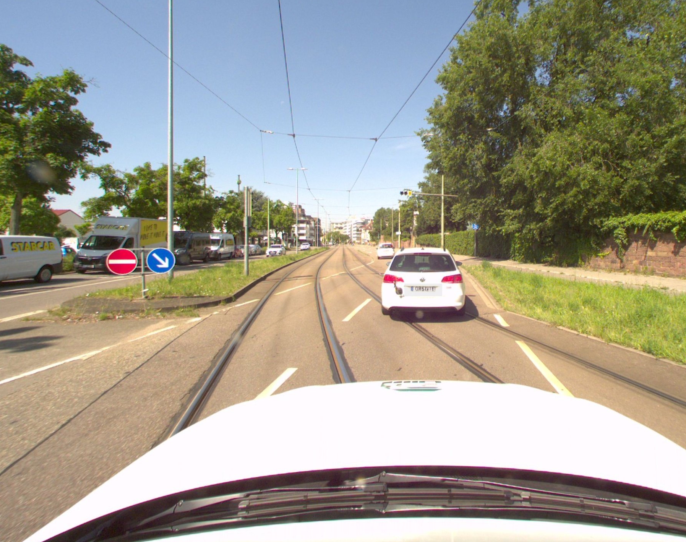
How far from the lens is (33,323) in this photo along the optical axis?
8366mm

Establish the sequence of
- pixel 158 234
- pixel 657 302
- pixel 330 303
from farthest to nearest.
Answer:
pixel 158 234, pixel 330 303, pixel 657 302

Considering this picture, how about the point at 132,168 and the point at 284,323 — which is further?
the point at 132,168

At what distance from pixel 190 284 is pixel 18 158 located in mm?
12170

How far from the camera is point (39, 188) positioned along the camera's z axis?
19.6 metres

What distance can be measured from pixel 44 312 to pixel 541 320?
10.8 metres

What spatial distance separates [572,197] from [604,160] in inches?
86.9

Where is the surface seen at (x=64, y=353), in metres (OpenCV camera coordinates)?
(-3.88, 1.12, 6.19)

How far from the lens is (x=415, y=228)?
6455 cm

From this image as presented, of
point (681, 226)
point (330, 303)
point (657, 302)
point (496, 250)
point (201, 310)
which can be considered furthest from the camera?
point (496, 250)

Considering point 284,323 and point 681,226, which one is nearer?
point 284,323

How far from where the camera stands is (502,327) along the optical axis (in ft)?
21.7

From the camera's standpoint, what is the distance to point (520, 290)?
10.0m

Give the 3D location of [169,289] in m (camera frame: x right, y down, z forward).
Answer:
(-4.64, 0.45, 11.36)

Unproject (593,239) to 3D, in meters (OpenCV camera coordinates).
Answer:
(12.47, -1.48, 16.53)

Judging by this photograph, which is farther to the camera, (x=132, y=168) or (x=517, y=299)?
(x=132, y=168)

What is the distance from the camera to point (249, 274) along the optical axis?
17.1m

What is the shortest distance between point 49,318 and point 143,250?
16699 mm

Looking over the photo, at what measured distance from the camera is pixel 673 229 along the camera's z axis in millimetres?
11964

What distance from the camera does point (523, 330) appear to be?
6.25 meters

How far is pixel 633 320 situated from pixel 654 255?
10486mm

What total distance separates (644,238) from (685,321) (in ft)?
34.3

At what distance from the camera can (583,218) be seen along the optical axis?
17031mm
